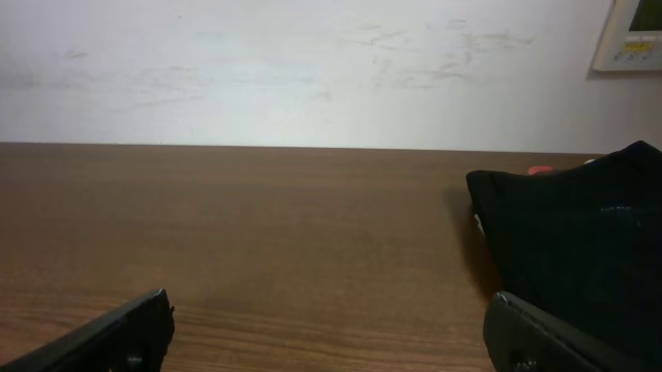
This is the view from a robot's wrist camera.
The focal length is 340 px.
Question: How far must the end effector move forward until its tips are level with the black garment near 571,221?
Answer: Along where the gripper points, the separation between its tips and the black garment near 571,221 is 24 centimetres.

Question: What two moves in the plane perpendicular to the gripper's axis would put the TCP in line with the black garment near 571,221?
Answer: To line the gripper up with the black garment near 571,221 in its own frame, it should move 26 centimetres right and 12 centimetres down.

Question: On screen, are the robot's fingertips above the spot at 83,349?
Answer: Yes.

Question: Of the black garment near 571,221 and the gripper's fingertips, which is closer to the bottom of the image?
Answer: The gripper's fingertips are nearer the bottom of the image than the black garment near 571,221.

